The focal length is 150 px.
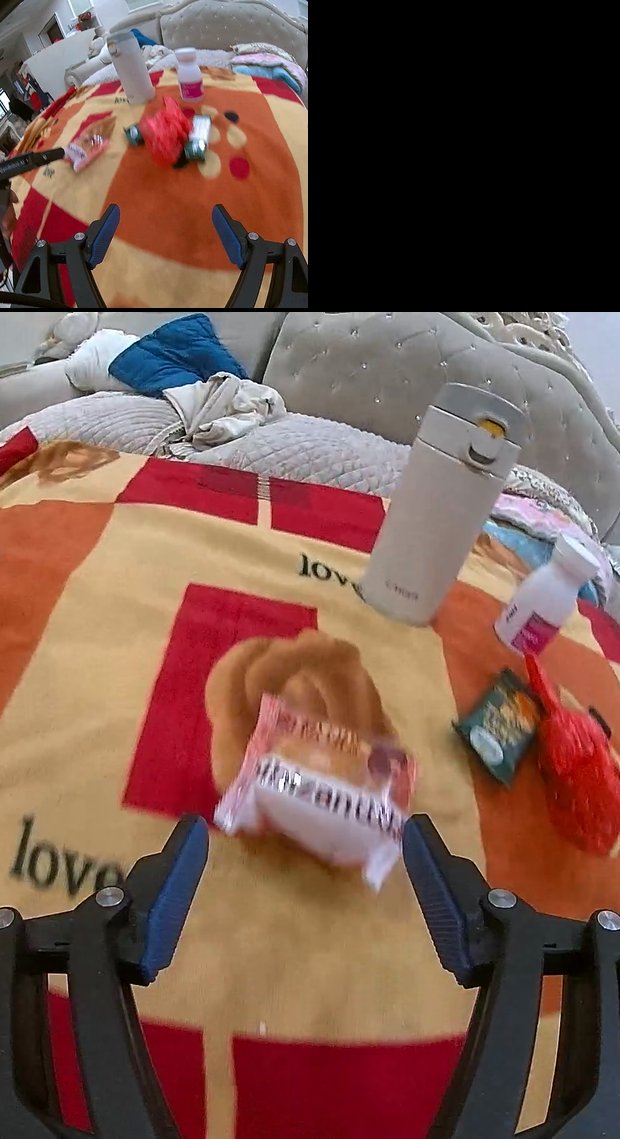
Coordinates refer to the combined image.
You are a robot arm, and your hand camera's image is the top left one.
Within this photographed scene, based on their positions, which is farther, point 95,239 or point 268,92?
point 268,92

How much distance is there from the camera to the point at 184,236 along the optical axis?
126 mm

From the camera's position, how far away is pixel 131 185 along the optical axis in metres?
0.18

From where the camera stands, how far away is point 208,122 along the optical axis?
19.0 centimetres

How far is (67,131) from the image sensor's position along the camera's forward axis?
0.35 meters

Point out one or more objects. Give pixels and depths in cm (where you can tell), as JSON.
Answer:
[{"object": "pink wrapper", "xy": [86, 149], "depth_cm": 22.3}, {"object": "red mesh bag", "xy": [165, 137]}]

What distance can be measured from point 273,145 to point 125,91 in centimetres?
29.9

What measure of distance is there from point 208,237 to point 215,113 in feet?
0.64

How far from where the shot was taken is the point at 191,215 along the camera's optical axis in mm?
138

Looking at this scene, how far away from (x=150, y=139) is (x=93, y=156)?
0.12m

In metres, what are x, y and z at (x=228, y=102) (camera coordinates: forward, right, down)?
(0.244, 0.140, -0.104)

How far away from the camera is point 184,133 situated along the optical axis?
6.84 inches

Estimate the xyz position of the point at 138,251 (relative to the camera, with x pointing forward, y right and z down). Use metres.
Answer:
(0.128, -0.018, 0.101)

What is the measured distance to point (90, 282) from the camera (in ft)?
0.12

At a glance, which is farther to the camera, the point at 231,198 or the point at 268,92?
the point at 268,92

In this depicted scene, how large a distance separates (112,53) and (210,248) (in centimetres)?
33.4

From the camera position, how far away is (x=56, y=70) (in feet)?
3.96

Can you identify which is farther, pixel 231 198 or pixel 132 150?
pixel 132 150
